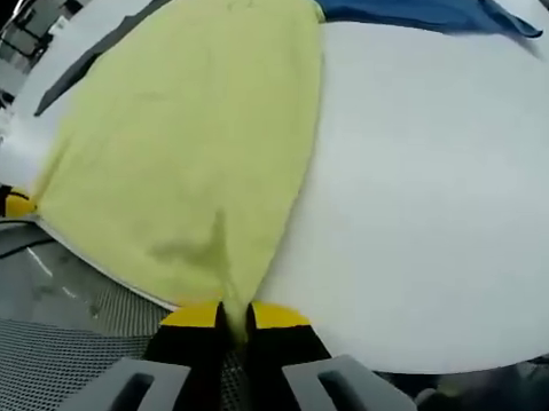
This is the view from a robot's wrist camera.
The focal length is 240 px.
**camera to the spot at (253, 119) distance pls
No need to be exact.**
It's about 6 in away.

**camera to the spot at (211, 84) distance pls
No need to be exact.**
It's about 7 in away.

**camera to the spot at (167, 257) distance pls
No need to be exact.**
It's about 6 in away.

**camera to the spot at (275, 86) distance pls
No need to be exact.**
It's about 6 in away.

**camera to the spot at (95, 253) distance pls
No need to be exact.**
It's about 6 in away.

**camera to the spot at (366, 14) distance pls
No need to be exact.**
It's about 6 in away.

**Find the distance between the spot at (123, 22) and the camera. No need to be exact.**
About 11 in.

